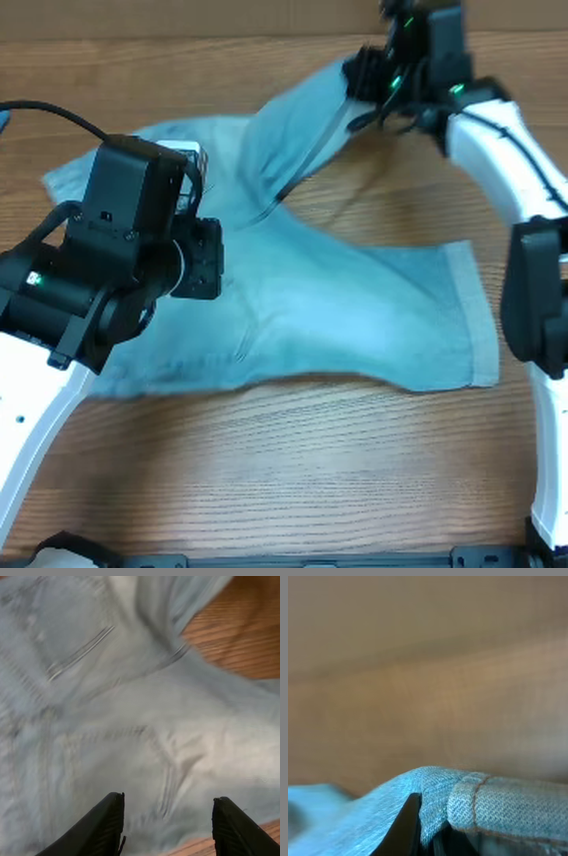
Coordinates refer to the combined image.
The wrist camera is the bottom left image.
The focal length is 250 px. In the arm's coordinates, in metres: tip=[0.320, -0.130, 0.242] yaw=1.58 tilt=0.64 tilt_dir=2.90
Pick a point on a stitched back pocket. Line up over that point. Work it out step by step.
Stitched back pocket: at (80, 642)
Going straight down, the gripper lands at: (136, 771)
Gap right in the image ≈ -0.081 m
Gap up in the image ≈ 0.175 m
Image right, in the arm's axes = (cos(yaw), sin(yaw)) = (cos(1.58), sin(1.58)) = (-0.009, 1.000)
Image up, in the arm's axes = (-sin(yaw), cos(yaw)) = (-1.000, -0.009)
Move = gap right · image right + gap up · image up = -0.081 · (-0.009, 1.000) + 0.175 · (-1.000, -0.009) = (-0.174, -0.083) m
Goal = tip + move = (0.320, -0.130) + (-0.174, -0.083) = (0.146, -0.213) m
Length of the move = √((-0.174)² + (-0.083)²) = 0.193 m
Lined up to begin with (within 0.02 m)? 0.193 ≥ 0.02, so no
